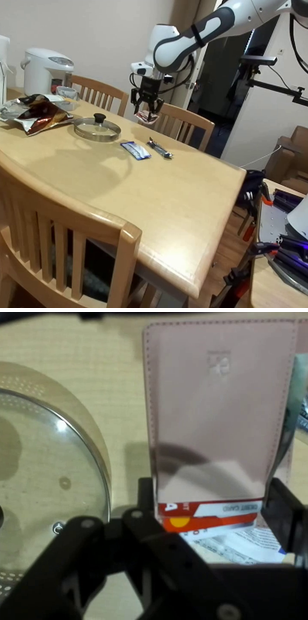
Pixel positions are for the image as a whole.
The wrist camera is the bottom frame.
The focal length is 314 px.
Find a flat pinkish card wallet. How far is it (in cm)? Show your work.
Location: (220, 410)
Endpoints: (148, 432), (295, 427)
Size in pixels = sqrt((295 - 148)^2 + (432 - 427)^2) = 147 px
Real size ≈ 7.0 cm
Depth = focal length * real size / size in pixels = 314 * 7.0 / 147 = 15.0 cm
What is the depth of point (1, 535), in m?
0.321
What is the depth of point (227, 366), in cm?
13.3
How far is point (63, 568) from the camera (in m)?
0.092
